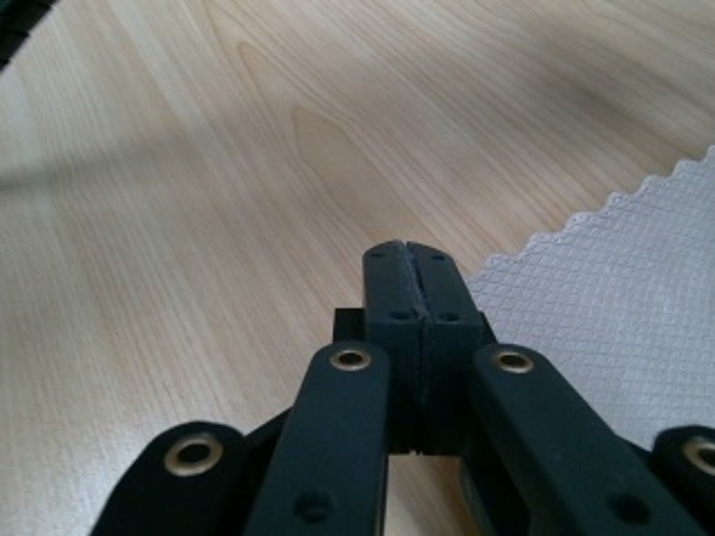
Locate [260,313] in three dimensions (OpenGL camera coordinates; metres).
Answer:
(-0.031, -0.015, -0.156)

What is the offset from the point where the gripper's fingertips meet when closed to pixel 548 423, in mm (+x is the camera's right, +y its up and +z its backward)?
(13, -13, 53)

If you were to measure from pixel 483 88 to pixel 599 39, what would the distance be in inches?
3.12

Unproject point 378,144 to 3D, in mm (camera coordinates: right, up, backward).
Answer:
(9, 51, -201)

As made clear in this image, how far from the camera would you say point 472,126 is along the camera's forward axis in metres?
0.208

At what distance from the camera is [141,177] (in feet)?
0.623

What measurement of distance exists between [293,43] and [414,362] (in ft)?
0.687

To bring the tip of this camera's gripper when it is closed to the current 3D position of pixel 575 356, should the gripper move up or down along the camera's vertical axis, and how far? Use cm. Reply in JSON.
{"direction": "down", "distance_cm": 2.1}

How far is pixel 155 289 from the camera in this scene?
0.529 feet

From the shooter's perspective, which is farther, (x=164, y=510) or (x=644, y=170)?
(x=644, y=170)

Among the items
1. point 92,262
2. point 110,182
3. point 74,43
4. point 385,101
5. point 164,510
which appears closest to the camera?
point 164,510

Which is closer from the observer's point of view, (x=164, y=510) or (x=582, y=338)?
(x=164, y=510)

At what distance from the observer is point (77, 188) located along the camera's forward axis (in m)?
0.186

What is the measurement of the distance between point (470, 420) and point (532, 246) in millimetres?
108

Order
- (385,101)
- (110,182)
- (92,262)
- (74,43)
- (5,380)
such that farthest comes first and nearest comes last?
(74,43) → (385,101) → (110,182) → (92,262) → (5,380)

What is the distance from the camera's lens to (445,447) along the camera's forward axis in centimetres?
8.1

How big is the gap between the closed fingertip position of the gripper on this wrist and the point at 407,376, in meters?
0.034

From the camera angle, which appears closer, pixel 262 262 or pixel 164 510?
pixel 164 510

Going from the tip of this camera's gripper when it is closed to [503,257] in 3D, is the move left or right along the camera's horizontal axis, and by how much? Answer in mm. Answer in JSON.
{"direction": "right", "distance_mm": 41}

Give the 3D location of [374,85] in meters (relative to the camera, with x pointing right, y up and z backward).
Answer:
(0.008, 0.084, -0.223)

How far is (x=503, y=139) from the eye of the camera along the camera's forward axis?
0.666 ft

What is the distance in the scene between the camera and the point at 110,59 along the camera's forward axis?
23.3 cm

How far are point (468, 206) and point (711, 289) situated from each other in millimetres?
87

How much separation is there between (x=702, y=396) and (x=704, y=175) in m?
0.098

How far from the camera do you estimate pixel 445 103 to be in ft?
0.708

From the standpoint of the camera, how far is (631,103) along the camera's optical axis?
8.57 inches

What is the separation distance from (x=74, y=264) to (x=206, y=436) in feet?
0.436
